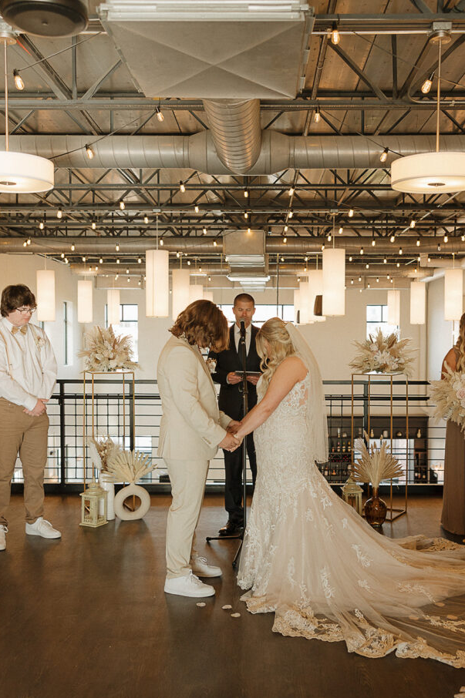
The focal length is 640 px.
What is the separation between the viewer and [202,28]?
118 inches

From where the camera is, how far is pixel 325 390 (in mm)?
21367

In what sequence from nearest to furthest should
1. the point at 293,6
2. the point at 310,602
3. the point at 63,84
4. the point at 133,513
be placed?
the point at 293,6, the point at 310,602, the point at 133,513, the point at 63,84

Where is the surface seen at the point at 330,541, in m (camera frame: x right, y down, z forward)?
(0.59, 1.16, 3.88)

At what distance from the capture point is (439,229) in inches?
641

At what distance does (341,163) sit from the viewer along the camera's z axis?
7.66 m

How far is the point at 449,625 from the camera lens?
3456 millimetres

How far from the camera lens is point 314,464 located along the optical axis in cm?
413

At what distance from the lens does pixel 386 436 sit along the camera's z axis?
70.0ft

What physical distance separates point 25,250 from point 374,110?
866 centimetres

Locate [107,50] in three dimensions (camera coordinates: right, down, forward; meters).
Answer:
(-1.24, -2.98, 6.40)

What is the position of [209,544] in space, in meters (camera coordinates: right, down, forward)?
(-0.19, 1.58, 5.20)

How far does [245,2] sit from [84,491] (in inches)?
185

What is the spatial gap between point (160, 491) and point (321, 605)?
3.56 metres

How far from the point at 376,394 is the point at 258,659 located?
19773mm

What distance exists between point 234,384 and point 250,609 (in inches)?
78.9

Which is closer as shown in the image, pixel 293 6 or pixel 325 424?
pixel 293 6

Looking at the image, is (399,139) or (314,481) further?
(399,139)

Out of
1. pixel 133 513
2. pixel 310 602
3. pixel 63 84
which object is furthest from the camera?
pixel 63 84

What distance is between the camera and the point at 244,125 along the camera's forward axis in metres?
5.92

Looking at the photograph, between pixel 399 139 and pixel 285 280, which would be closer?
pixel 399 139

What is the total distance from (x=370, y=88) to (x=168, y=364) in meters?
4.64

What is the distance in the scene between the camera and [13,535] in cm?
548
